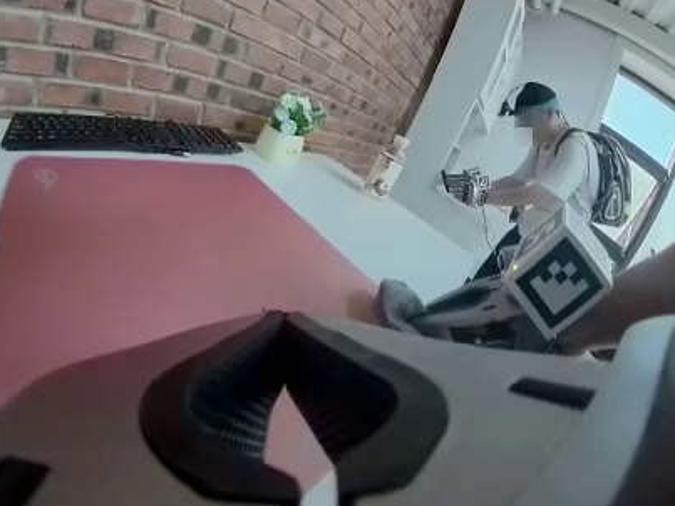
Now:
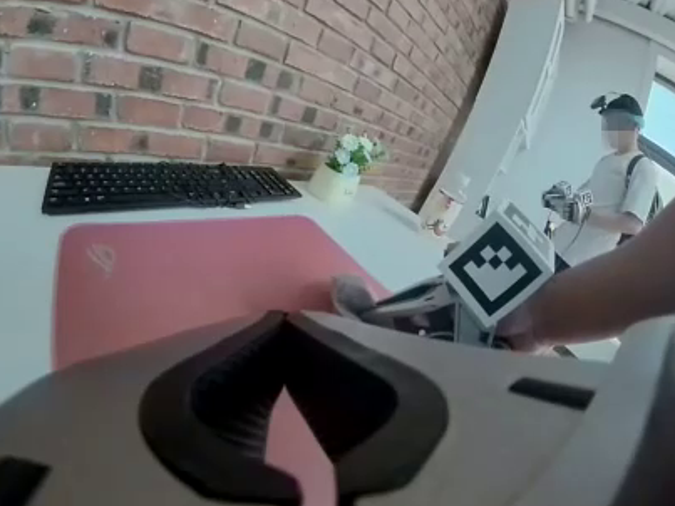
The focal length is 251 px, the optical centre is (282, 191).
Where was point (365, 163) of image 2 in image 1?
[307, 124]
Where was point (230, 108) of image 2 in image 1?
[177, 69]
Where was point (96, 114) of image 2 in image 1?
[55, 71]
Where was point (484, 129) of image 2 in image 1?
[439, 107]
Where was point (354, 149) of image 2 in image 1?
[293, 108]
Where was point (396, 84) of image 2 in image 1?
[345, 57]
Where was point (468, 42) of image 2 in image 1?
[424, 23]
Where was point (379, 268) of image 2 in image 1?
[308, 210]
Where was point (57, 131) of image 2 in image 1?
[20, 86]
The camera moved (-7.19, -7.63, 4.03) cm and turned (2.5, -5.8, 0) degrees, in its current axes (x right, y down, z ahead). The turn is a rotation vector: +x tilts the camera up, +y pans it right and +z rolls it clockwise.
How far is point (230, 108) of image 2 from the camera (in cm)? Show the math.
Match in image 1: (177, 69)
Lens distortion: too large to triangulate
Depth ≈ 49.0 cm
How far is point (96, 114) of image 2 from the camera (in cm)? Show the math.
Match in image 1: (55, 71)
Lens distortion: too large to triangulate
Depth ≈ 35.5 cm
